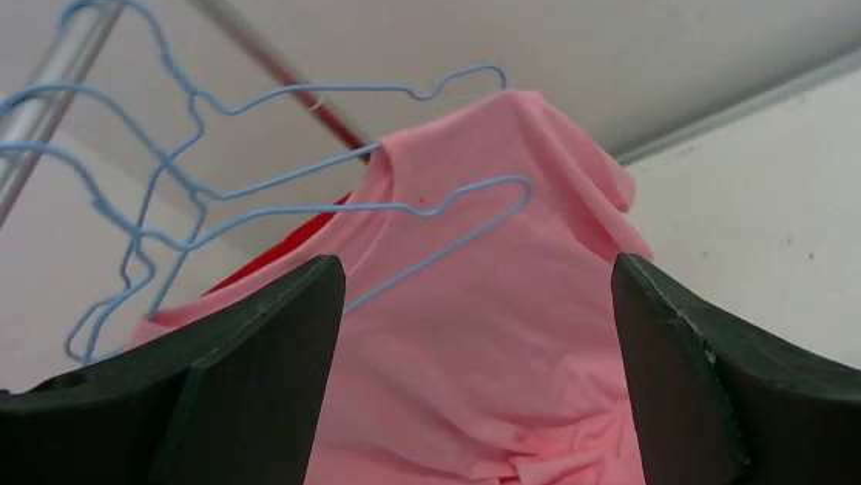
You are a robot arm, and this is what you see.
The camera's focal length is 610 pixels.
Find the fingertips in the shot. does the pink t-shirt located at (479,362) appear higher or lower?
lower
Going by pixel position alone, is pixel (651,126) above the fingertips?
yes
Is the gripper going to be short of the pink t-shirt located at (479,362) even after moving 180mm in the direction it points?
no
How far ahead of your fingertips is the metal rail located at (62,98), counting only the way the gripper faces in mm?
138
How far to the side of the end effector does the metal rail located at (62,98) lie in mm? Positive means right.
-205
